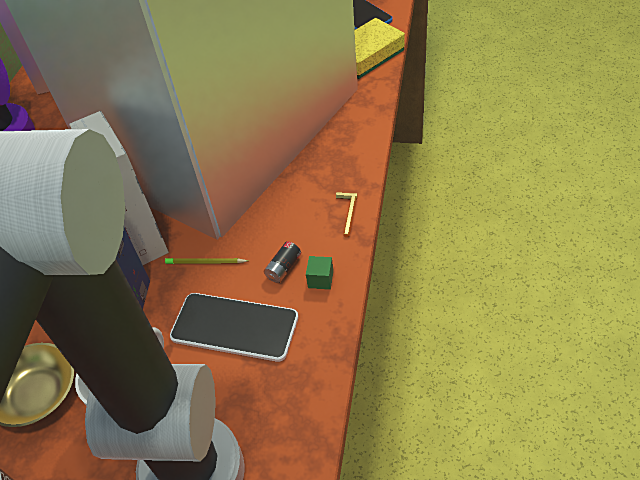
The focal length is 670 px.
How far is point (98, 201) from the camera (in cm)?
37.5
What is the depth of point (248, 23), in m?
0.777
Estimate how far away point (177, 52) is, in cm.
69.5
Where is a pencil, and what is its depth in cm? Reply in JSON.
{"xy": [204, 260], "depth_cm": 87.4}
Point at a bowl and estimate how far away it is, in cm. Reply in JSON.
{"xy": [36, 385], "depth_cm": 78.0}
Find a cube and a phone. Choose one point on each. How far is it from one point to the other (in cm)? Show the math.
Cube: at (319, 272), depth ≈ 81.7 cm
Phone: at (235, 326), depth ≈ 80.3 cm
Gap in the image plane ≈ 12.0 cm
Depth gap = 81.7 - 80.3 = 1.4 cm
Total distance = √(gap in the image plane² + depth gap²) = √(12.0² + 1.4²) = 12.1 cm
